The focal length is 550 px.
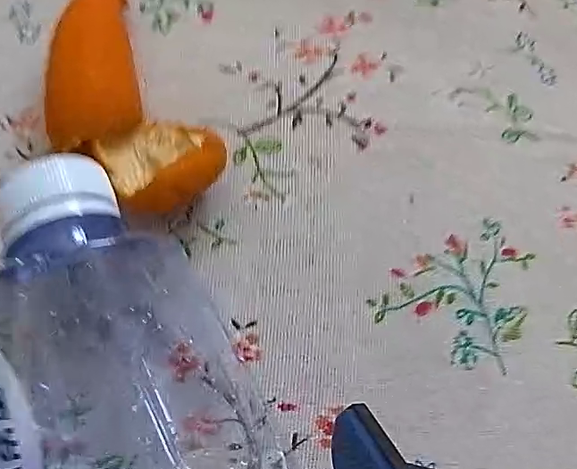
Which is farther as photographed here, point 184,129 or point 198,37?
point 198,37

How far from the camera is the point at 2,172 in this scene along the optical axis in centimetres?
16.2

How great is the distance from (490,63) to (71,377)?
0.594 feet

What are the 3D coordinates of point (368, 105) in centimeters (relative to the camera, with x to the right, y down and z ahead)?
(2.8, -4.3, 18.1)

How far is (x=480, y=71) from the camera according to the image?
0.628 feet

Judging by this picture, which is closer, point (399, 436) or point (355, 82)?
point (399, 436)

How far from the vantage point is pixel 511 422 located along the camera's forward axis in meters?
0.15

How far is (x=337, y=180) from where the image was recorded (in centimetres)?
16.9

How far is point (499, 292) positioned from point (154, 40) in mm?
143

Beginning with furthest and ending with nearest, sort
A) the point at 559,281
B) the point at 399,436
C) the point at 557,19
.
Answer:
the point at 557,19
the point at 559,281
the point at 399,436

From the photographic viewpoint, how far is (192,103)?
176 millimetres

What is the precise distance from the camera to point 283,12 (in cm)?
19.3

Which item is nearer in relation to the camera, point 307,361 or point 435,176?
point 307,361

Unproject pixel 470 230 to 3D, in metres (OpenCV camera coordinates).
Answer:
(0.058, -0.002, 0.167)

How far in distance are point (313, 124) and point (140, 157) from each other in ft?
0.19

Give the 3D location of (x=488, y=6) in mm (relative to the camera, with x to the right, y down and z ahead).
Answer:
(86, -92, 203)

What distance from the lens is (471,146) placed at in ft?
0.59

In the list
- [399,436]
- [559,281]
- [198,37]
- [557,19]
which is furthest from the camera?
[557,19]

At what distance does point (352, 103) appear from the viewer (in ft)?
0.59

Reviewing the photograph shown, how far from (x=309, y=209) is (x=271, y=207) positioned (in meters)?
0.01

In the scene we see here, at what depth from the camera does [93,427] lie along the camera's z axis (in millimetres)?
136

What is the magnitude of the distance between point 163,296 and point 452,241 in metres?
0.09

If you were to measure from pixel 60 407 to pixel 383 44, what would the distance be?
162 millimetres
